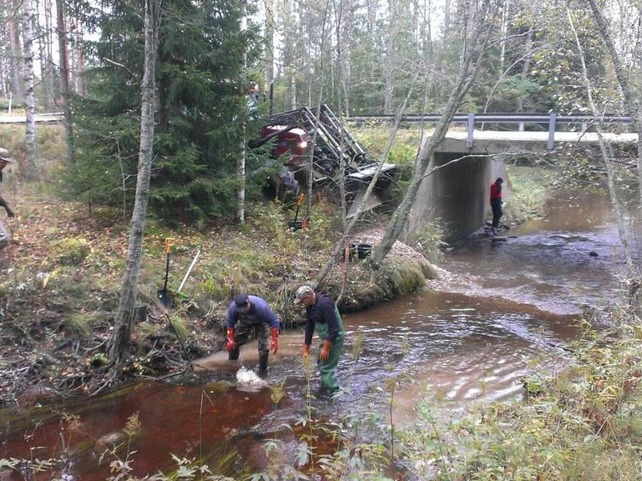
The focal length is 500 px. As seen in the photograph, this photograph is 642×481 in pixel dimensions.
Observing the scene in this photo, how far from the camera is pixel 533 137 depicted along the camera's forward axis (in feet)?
52.8

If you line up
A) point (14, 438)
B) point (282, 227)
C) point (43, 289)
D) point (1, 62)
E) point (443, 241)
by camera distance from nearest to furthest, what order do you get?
point (14, 438)
point (43, 289)
point (282, 227)
point (443, 241)
point (1, 62)

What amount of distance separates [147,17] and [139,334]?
14.3ft

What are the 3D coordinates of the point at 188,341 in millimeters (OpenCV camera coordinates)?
(-2055, 1562, 7681)

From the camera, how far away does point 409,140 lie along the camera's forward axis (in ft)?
55.8

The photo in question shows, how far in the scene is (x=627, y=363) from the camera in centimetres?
560

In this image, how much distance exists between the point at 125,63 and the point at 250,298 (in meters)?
5.74

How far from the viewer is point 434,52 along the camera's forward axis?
19730mm

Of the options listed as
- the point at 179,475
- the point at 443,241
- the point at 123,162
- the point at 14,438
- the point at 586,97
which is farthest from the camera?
the point at 443,241

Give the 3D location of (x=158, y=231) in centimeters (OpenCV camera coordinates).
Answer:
(-321, -18, 978)

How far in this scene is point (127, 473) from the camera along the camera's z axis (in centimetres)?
464

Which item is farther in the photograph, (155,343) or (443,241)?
(443,241)

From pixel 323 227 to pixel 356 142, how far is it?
9.85 ft

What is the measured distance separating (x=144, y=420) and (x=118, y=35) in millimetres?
7204

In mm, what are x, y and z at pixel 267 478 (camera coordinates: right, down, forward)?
(-416, 1841, 3868)

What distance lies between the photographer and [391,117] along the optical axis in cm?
1698

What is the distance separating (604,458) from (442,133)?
811 centimetres

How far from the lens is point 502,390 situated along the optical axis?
6.91 metres

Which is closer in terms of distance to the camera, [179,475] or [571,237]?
[179,475]

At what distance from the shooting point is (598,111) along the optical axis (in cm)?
1114

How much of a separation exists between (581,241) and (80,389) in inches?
715

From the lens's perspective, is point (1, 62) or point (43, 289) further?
point (1, 62)

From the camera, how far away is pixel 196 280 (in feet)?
28.8
